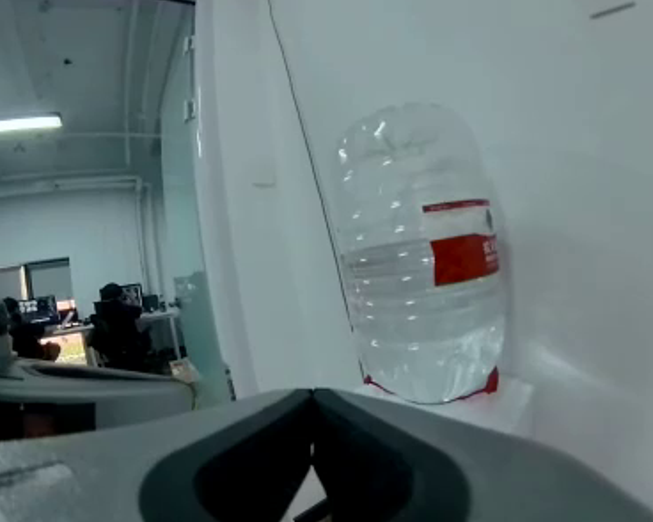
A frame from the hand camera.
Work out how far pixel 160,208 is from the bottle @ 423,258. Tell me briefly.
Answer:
A straight line from pixel 160,208 to the bottle @ 423,258 would be 4.309 meters long.
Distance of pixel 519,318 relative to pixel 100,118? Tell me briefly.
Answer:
The estimated distance from pixel 519,318 to pixel 100,118 is 4.217 meters.
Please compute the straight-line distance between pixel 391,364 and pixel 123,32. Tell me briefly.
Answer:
The 3D distance between pixel 391,364 and pixel 123,32 comes to 3.362 meters.
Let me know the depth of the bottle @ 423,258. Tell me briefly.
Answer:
Seen from the camera, the bottle @ 423,258 lies at a depth of 0.328 meters.
